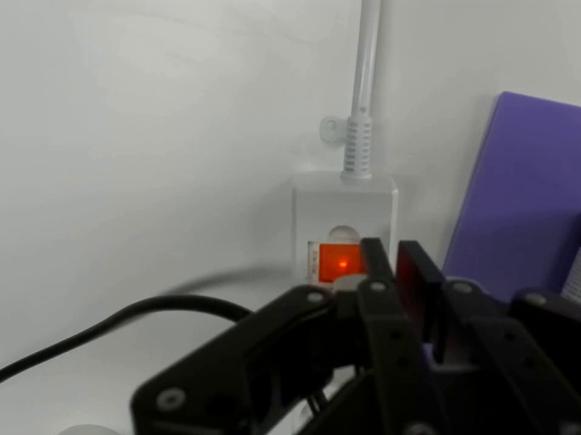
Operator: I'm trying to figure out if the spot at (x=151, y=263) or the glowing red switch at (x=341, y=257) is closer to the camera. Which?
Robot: The glowing red switch at (x=341, y=257).
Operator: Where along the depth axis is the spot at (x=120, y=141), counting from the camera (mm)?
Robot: 241 millimeters.
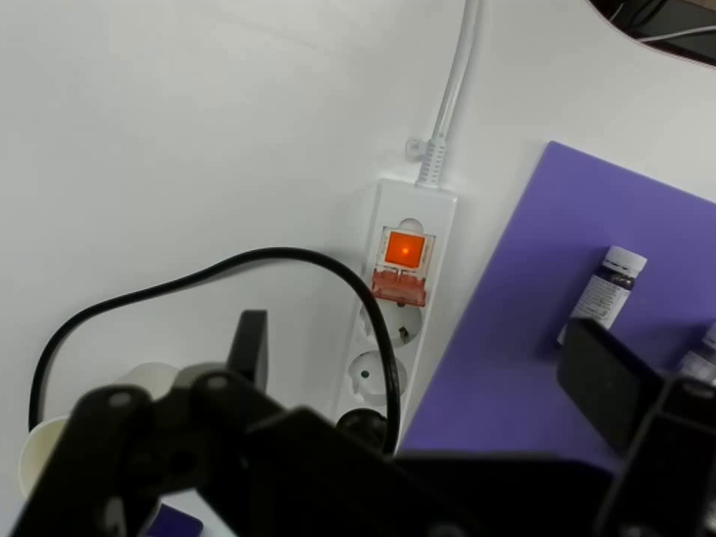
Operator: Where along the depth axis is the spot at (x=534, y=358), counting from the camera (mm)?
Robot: 397 millimeters.
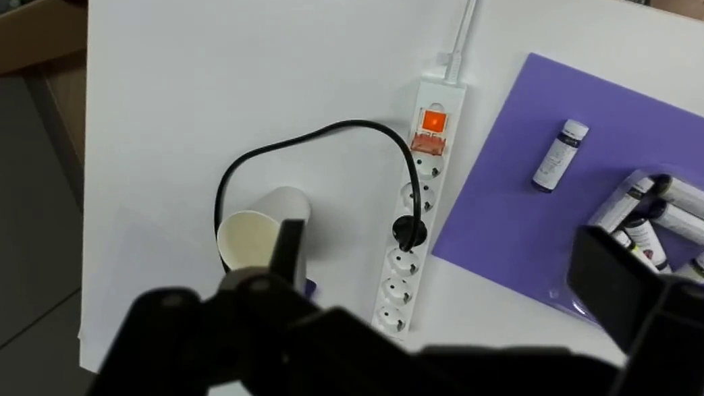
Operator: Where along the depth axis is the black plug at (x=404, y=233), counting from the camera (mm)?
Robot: 559 millimeters.
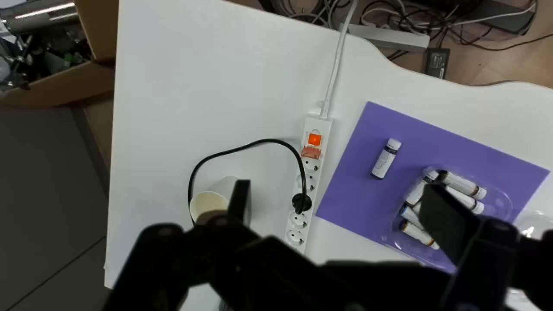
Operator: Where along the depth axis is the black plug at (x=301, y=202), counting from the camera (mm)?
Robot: 609 millimeters.
